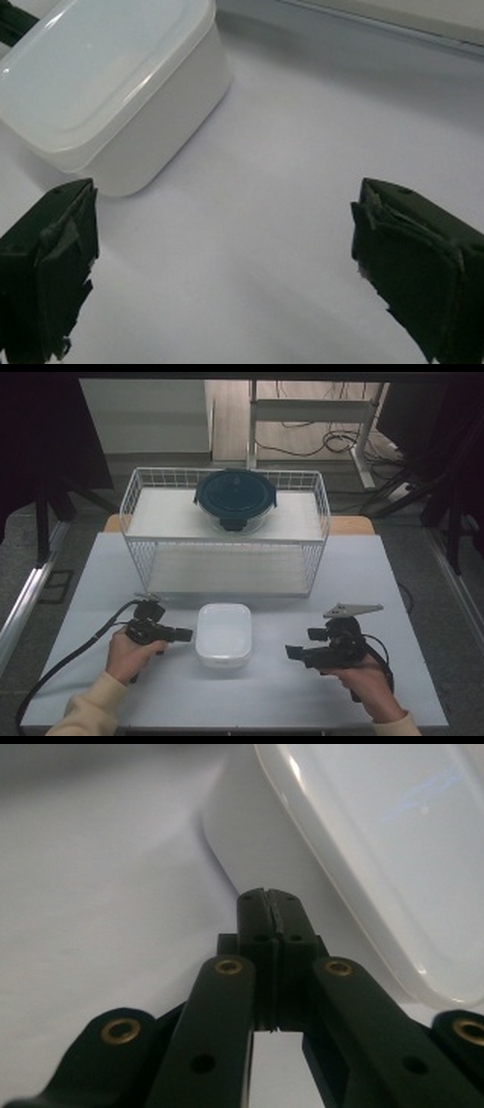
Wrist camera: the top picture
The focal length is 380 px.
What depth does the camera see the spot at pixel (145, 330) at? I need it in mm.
185
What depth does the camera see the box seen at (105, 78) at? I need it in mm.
180
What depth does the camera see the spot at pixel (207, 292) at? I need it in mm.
187
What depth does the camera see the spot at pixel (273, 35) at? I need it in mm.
257
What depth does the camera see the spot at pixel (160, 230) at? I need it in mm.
209
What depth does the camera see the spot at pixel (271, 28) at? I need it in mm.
260
